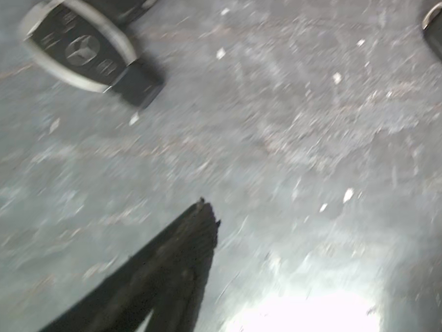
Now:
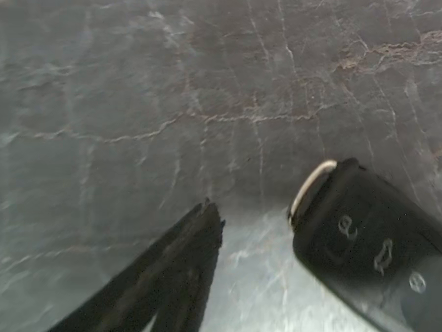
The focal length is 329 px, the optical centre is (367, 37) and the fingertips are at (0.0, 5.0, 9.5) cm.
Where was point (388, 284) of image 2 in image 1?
out of view
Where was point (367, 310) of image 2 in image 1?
out of view
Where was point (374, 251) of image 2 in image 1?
out of view
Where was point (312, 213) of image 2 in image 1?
[433, 23]
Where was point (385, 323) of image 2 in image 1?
out of view
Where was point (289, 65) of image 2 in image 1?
out of view
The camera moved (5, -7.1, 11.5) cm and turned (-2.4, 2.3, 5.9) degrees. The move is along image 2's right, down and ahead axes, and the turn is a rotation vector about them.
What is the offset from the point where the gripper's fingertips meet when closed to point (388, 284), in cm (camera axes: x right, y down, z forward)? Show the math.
Same point in image 1: out of view, so can't triangulate
Depth by eye ≈ 9.7 cm
Right of the camera ≈ 0.6 cm
Down from the camera ≈ 6.8 cm
Offset = (right, down, depth) - fingertips = (0.6, 6.8, 9.7) - (0.0, 5.0, 9.5) = (0.6, 1.8, 0.2) cm
Would the fingertips close on that exact spot? maybe
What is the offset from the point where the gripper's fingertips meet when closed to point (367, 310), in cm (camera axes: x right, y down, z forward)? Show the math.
Same point in image 1: out of view, so can't triangulate
Depth by eye ≈ 9.6 cm
Right of the camera ≈ 0.0 cm
Down from the camera ≈ 7.5 cm
Offset = (right, down, depth) - fingertips = (0.0, 7.5, 9.6) - (0.0, 5.0, 9.5) = (0.0, 2.5, 0.1) cm
Would the fingertips close on that exact spot? no
